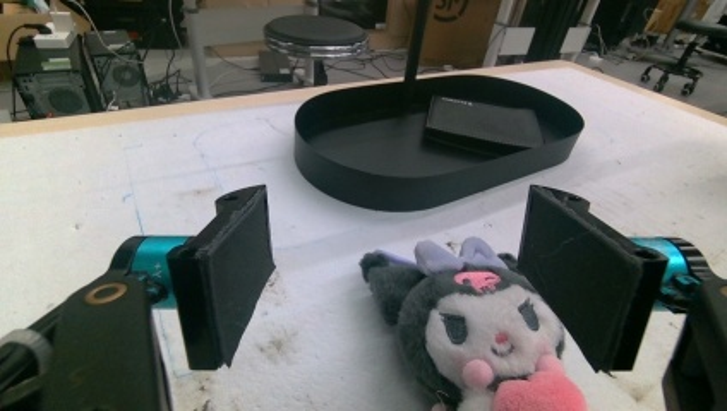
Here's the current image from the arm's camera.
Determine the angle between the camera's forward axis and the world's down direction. 52 degrees
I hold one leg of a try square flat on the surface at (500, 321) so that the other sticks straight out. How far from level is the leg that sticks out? 86 degrees
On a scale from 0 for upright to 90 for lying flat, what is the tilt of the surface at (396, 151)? 89 degrees
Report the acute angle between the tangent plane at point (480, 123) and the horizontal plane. 1 degree
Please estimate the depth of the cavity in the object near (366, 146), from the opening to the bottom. 2.8 centimeters
